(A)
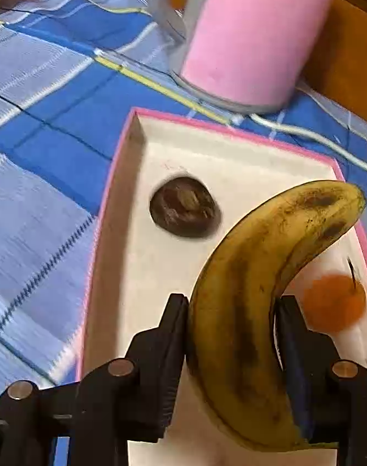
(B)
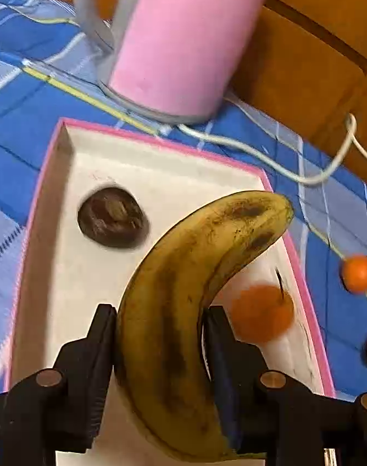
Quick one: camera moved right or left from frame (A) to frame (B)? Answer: Right.
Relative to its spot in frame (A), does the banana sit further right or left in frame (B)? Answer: Left.
